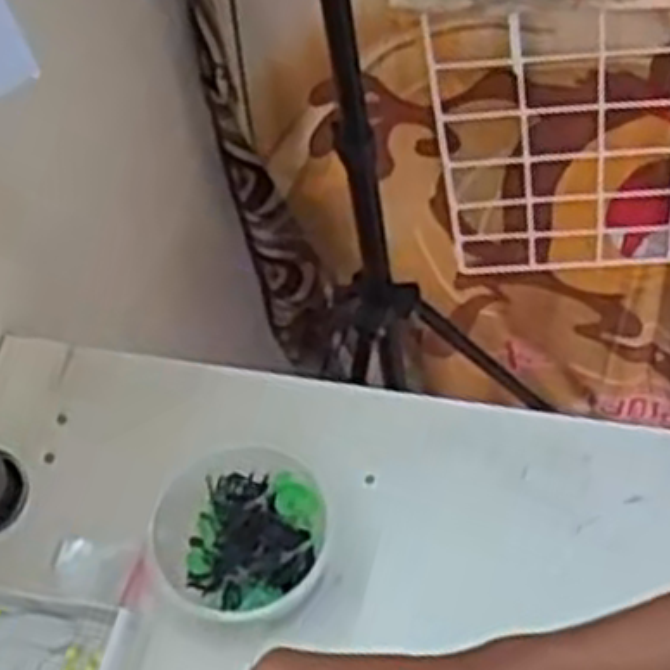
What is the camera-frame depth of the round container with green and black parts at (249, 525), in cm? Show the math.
Opposite edges: (148, 536), (326, 536)
Real span across the view ≈ 9.8 cm
Span in pixels = 326 − 148 = 178 px
Focal length ≈ 1310 px
Depth = focal length × real span / span in pixels = 1310 × 9.8 / 178 = 72.1 cm
